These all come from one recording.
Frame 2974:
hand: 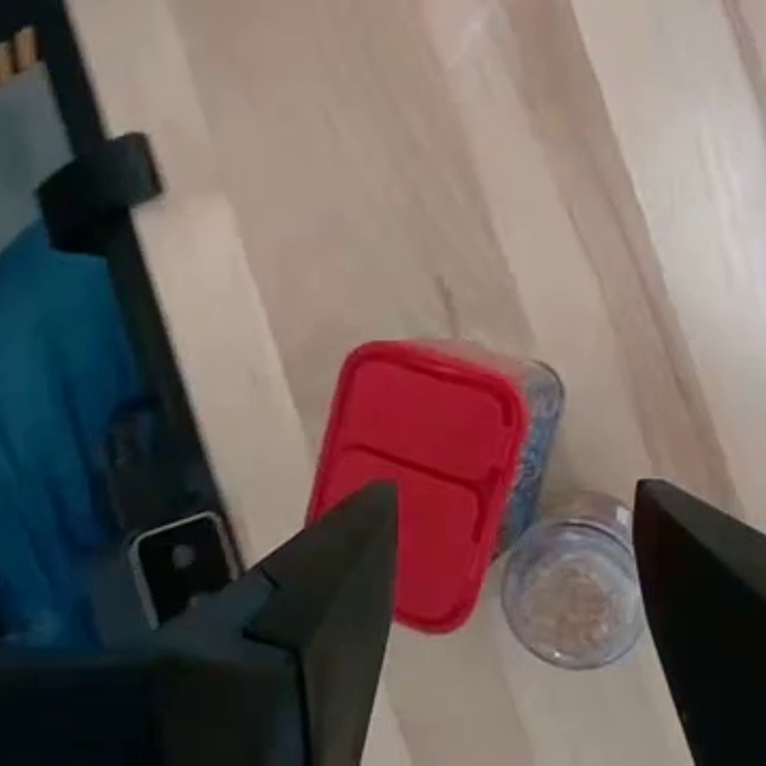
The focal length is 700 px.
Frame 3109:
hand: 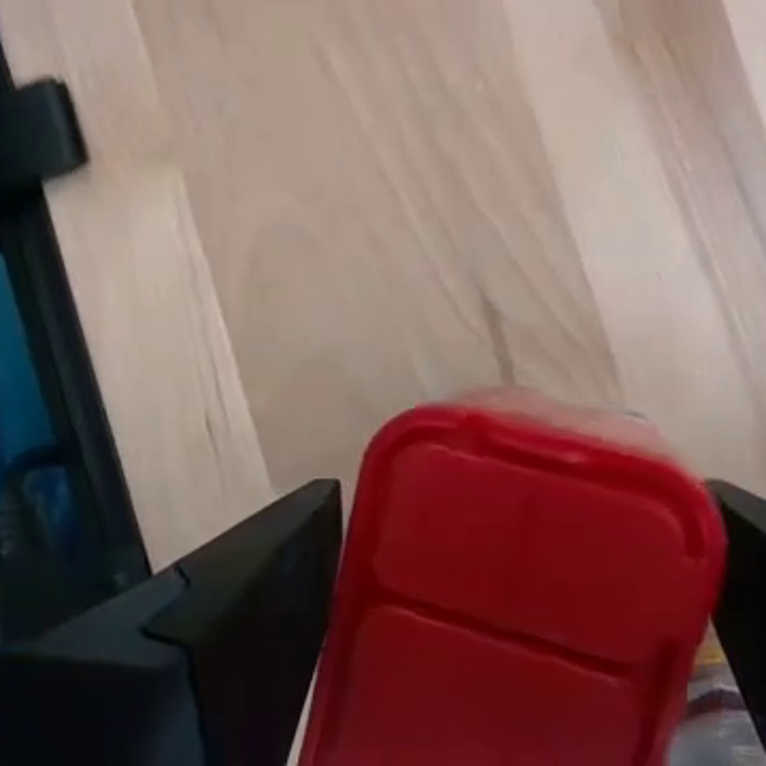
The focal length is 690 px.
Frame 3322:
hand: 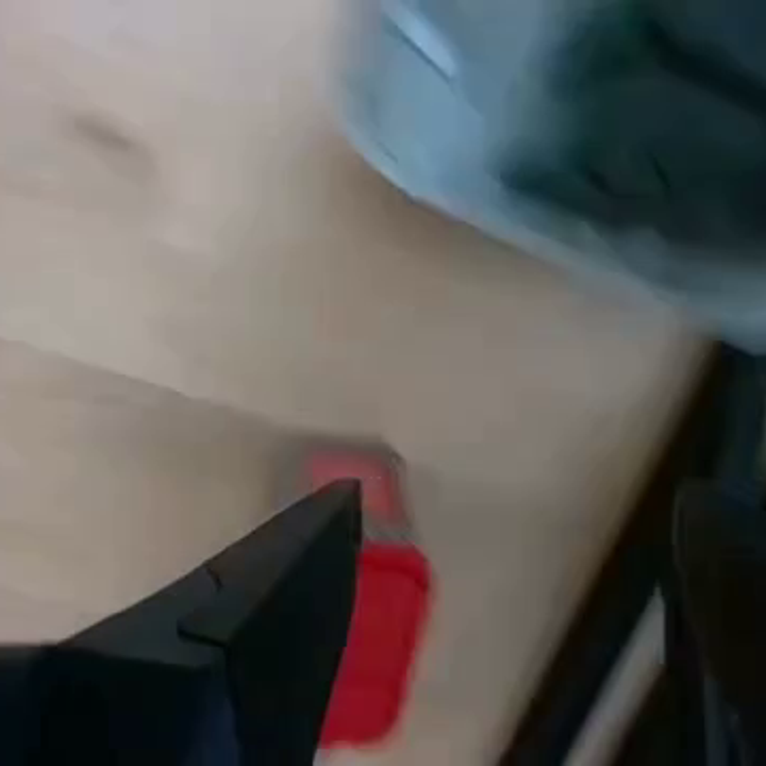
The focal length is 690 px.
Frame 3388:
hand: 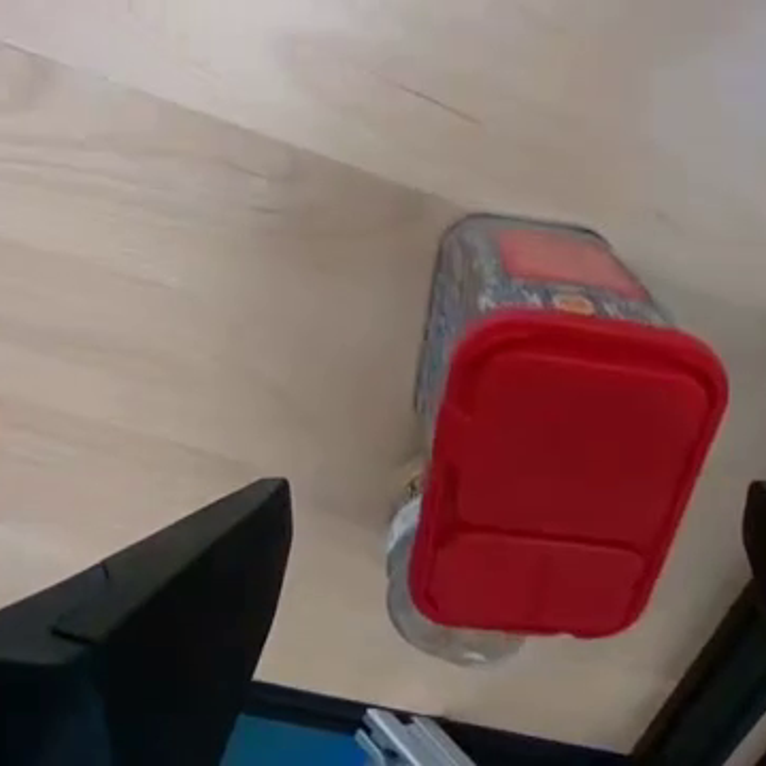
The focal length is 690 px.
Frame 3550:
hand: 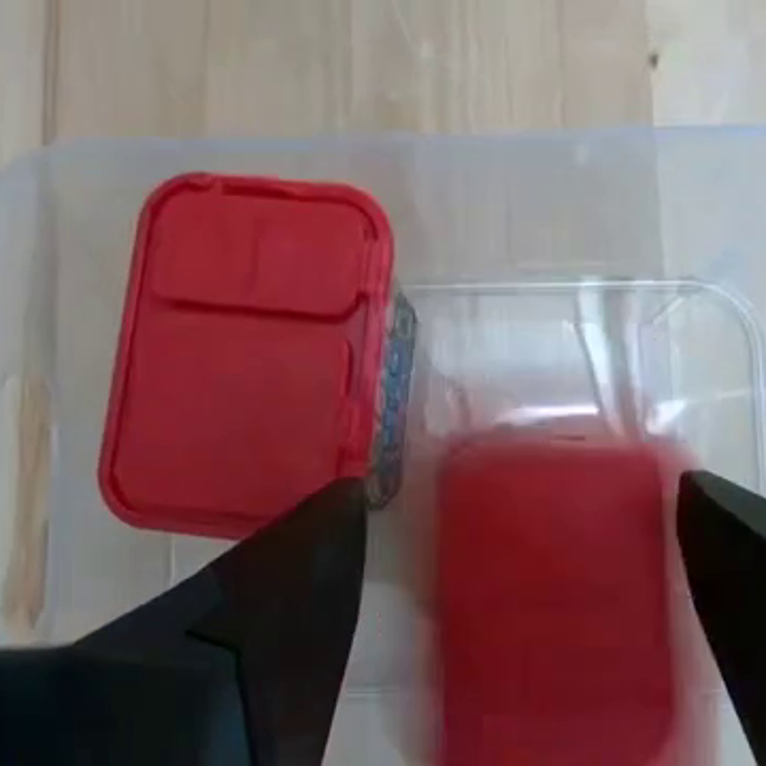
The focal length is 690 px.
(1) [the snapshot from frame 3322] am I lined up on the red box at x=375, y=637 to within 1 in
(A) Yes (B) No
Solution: B
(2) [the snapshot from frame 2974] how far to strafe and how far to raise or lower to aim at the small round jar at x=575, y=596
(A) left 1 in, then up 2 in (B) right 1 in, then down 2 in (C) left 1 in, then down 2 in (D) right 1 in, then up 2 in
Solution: B
